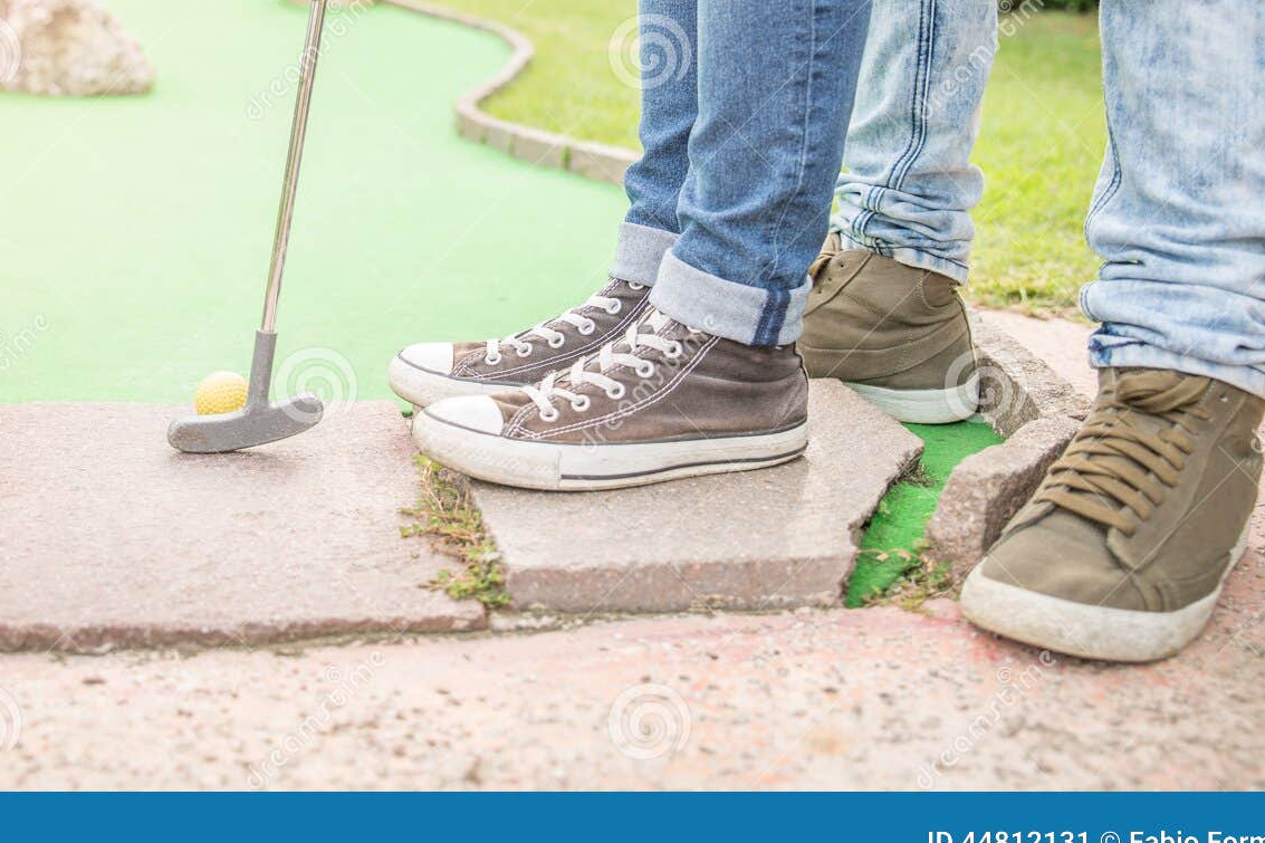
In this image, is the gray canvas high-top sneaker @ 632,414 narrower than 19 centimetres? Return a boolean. True
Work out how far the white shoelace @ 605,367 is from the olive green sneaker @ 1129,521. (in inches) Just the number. 14.5
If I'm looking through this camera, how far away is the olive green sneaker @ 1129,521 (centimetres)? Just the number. 113.7
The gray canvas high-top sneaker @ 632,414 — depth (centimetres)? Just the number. 129.6
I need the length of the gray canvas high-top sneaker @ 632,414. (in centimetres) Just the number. 27.4
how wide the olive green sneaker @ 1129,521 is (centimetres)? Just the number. 12.9
